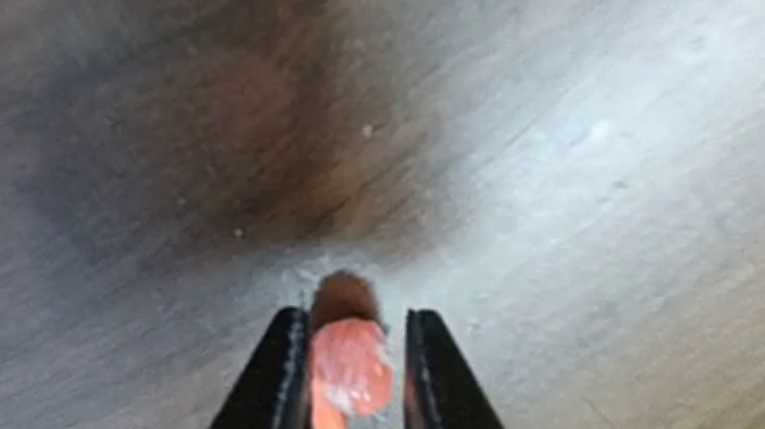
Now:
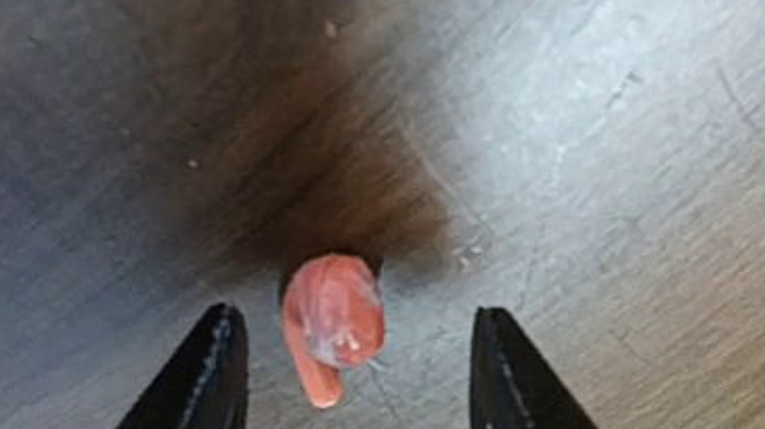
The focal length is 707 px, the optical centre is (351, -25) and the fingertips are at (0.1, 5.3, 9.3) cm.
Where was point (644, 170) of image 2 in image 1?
[625, 263]
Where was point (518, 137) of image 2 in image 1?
[518, 229]
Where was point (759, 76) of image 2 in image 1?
[732, 187]
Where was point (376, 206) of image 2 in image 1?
[392, 279]
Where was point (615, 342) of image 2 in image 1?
[589, 409]
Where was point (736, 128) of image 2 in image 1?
[708, 231]
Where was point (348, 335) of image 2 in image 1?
[362, 388]
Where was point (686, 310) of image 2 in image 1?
[654, 386]
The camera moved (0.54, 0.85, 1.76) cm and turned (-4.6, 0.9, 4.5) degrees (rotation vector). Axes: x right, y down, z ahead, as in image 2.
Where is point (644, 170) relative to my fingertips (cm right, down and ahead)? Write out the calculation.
Same point in image 1: (625, 263)
Lens distortion: too large to triangulate
Estimated depth ≈ 10.7 cm
Right of the camera ≈ 4.8 cm
Down from the camera ≈ 3.2 cm
Offset = (right, down, depth) - fingertips = (4.8, 3.2, 10.7) - (0.1, 5.3, 9.3) = (4.7, -2.1, 1.4) cm
Would closing now pinch that exact spot? no
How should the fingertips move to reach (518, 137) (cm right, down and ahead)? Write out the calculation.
Same point in image 1: (518, 229)
Lens distortion: too large to triangulate
Estimated depth ≈ 10.3 cm
Right of the camera = (x - centre x) × depth / focal length = (518 - 351) × 10.3 / 707 = 2.4 cm
Down from the camera = (y - centre y) × depth / focal length = (137 - (-25)) × 10.3 / 707 = 2.4 cm
Offset = (right, down, depth) - fingertips = (2.4, 2.4, 10.3) - (0.1, 5.3, 9.3) = (2.3, -2.9, 1.0) cm
Would closing now pinch that exact spot? no
